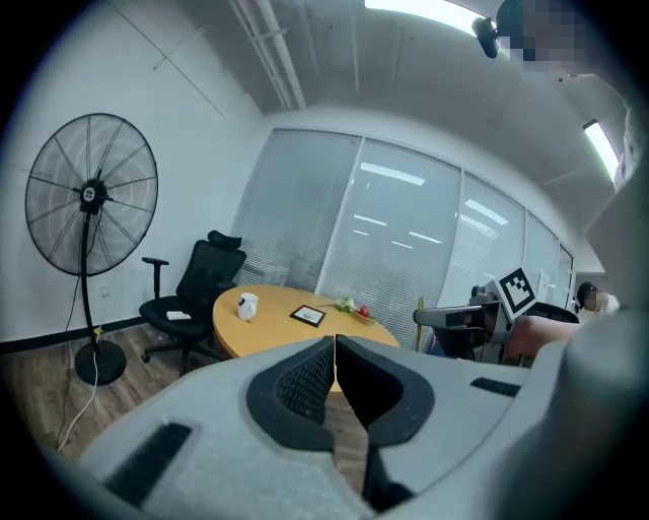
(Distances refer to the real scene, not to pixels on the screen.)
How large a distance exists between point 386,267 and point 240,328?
111.0cm

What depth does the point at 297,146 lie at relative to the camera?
138.4cm

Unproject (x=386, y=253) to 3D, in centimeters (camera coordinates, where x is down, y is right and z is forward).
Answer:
(-5.7, 49.0, 123.1)

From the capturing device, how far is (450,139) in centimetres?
114.7

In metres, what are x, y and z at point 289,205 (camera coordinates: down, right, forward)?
(-0.514, -0.363, 1.372)

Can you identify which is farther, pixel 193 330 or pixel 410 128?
pixel 410 128

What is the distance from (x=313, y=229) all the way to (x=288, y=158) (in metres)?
0.826

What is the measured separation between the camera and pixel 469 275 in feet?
3.619

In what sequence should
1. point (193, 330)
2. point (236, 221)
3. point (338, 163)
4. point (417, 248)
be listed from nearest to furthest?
point (193, 330)
point (417, 248)
point (338, 163)
point (236, 221)

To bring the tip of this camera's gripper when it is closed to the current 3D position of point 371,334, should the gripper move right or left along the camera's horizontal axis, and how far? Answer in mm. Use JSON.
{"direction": "right", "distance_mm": 229}

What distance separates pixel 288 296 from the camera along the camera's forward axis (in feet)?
3.297

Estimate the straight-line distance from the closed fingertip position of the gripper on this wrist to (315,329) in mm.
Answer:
618

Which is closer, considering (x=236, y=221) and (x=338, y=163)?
(x=338, y=163)

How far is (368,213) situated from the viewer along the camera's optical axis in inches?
49.74

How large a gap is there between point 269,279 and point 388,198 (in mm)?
1316

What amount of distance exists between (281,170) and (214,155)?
0.679m

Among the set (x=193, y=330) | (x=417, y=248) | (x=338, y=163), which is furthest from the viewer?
(x=338, y=163)

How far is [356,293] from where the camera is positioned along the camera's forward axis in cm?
125.2

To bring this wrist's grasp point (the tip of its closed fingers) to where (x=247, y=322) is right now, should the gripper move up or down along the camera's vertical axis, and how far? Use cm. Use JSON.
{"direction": "down", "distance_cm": 19.0}

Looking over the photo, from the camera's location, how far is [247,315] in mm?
532

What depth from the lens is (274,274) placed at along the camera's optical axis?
137.5 cm

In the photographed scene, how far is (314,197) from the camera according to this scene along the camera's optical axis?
134.2 cm

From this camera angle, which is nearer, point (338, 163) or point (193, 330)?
point (193, 330)

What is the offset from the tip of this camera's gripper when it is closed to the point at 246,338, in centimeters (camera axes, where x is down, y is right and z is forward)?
(20.6, -27.6, 33.0)

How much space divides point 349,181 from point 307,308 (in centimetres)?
113.1

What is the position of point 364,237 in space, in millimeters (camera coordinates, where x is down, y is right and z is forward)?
(-195, 306, 1261)

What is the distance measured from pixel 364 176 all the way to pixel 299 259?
3.156ft
